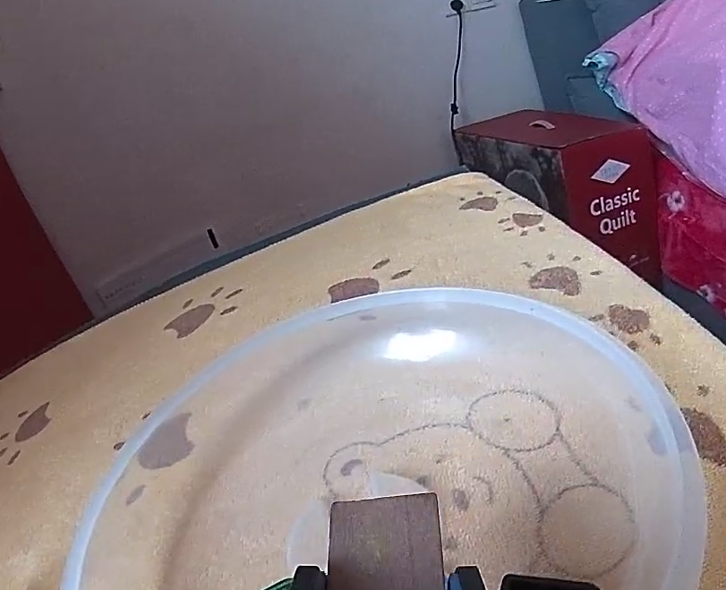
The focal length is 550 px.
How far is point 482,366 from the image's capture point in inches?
9.44

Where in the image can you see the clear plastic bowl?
(665, 418)

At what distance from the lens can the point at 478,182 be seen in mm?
455

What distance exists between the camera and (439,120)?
159.7 cm

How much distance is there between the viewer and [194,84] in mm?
1439

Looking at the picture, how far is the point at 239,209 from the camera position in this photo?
160.0cm

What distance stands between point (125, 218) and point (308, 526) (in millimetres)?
1537

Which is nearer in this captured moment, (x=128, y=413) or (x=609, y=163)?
(x=128, y=413)

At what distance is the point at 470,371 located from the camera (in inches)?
9.49

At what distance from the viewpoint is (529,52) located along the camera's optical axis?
1.56 m

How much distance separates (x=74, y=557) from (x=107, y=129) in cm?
151.7

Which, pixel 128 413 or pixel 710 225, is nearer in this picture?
pixel 128 413

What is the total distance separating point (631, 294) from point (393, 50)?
1437 millimetres

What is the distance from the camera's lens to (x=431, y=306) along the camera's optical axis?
0.24m

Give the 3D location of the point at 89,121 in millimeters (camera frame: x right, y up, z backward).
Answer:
(-767, 542, -1403)

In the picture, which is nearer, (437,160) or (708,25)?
(708,25)

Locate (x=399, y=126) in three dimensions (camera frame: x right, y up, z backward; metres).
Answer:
(0.101, 0.504, -1.585)

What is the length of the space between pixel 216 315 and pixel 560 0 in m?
1.53
